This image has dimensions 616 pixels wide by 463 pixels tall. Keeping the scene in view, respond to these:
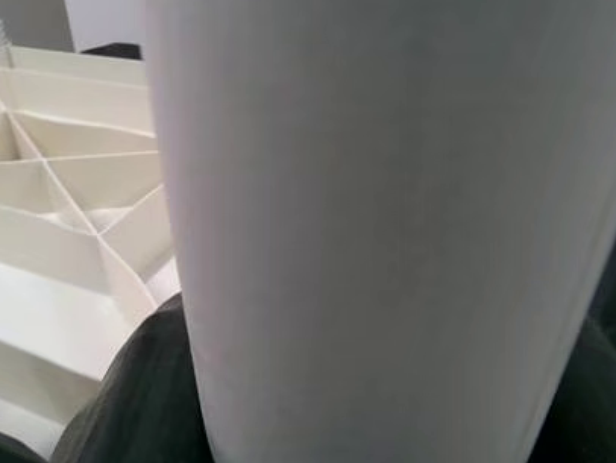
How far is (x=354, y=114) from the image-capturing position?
0.047m

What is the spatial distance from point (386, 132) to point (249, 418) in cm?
2.8

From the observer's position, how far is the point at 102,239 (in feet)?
1.033

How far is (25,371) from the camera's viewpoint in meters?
0.255

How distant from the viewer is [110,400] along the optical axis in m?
0.060

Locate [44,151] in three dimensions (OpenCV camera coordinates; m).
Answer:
(-0.203, -0.062, 0.465)

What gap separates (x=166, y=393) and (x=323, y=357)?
1.8 cm

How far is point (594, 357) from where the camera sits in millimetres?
64

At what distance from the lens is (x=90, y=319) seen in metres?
0.299

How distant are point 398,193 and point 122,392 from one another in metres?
0.034

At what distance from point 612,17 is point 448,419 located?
3.4 cm

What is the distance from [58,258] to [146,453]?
297 millimetres

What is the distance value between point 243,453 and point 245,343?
0.040 feet

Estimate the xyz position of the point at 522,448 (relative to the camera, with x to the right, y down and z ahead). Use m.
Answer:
(0.021, 0.021, 0.059)

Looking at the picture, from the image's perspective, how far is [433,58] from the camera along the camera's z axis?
0.147 feet

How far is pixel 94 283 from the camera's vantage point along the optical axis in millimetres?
316

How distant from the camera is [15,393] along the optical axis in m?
0.251

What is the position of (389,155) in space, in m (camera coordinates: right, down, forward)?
(0.006, -0.006, 0.049)
